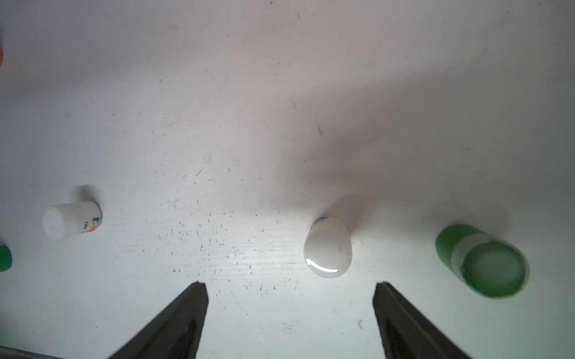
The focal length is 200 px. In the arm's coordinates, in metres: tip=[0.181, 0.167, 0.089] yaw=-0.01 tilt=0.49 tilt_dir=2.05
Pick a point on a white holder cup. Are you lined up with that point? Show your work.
White holder cup: at (69, 220)
Going straight down, the gripper lands at: (306, 251)
Offset right in the image ≈ -0.243 m
Offset up in the image ≈ 0.006 m
Image right, in the arm's axes = (cos(yaw), sin(yaw)) = (cos(-0.01), sin(-0.01)) = (1.000, -0.010)
Image up, in the arm's axes = (-sin(yaw), cos(yaw)) = (0.010, 1.000)
Move = offset right × image right + offset up × image up = -0.243 × (1.000, -0.010) + 0.006 × (0.010, 1.000) = (-0.243, 0.008) m
New position = tip + move = (0.181, 0.167) + (-0.243, 0.008) = (-0.062, 0.175) m
Distance to move = √((-0.243)² + 0.008²) = 0.243 m
Lined up (within 0.02 m)? 0.243 ≥ 0.02, so no
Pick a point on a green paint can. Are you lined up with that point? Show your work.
Green paint can: at (484, 261)
Going straight down, the gripper lands at: (306, 251)
Offset right in the image ≈ 0.104 m
Offset up in the image ≈ 0.004 m
Image right, in the arm's axes = (cos(yaw), sin(yaw)) = (cos(-0.01), sin(-0.01)) = (1.000, -0.010)
Image up, in the arm's axes = (-sin(yaw), cos(yaw)) = (0.010, 1.000)
Move = offset right × image right + offset up × image up = 0.104 × (1.000, -0.010) + 0.004 × (0.010, 1.000) = (0.104, 0.003) m
New position = tip + move = (0.181, 0.167) + (0.104, 0.003) = (0.285, 0.170) m
Distance to move = √(0.104² + 0.003²) = 0.104 m
Lined up (within 0.02 m)? 0.104 ≥ 0.02, so no
